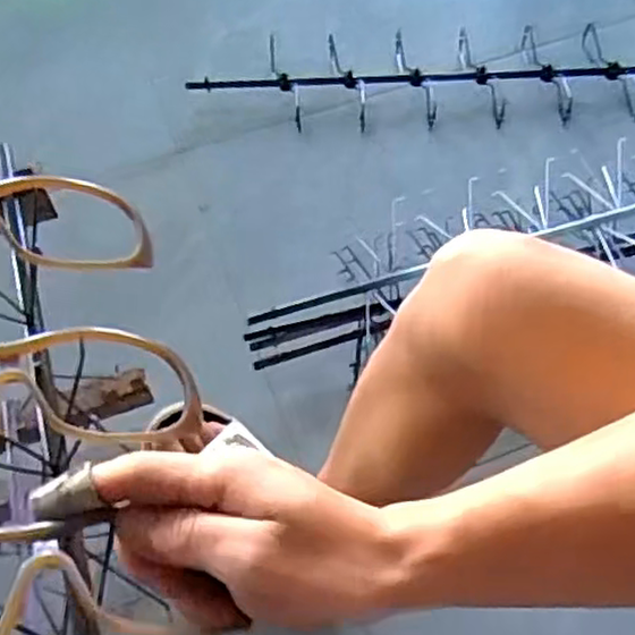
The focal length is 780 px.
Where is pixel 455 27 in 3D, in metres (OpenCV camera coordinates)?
(0.200, -0.422, 1.131)

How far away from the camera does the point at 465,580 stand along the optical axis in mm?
311

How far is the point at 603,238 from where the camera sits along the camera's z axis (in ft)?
2.873

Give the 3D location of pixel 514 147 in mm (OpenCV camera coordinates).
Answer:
(264, -228, 1043)

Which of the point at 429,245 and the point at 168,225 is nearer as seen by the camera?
the point at 429,245

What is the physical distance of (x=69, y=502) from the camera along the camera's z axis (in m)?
0.287

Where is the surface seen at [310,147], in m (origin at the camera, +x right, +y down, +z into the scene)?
(-0.010, -0.228, 1.049)

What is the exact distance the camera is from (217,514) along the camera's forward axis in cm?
28.5

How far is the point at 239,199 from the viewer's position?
1.024 m

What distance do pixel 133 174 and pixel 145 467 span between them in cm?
76.7

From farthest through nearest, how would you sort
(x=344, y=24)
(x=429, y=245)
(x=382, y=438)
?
(x=344, y=24)
(x=429, y=245)
(x=382, y=438)

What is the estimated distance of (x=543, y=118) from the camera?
3.443 feet

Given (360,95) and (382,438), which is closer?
(382,438)

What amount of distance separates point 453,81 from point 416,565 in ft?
2.907

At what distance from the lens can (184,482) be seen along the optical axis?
290 mm

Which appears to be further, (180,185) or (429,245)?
(180,185)

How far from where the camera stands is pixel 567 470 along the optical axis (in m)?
0.340

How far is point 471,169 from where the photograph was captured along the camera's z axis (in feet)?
3.399

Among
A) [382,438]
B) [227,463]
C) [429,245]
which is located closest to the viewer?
[227,463]

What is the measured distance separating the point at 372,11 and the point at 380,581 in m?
1.019

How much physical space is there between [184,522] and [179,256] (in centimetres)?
73.3

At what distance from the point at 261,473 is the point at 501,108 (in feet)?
2.892
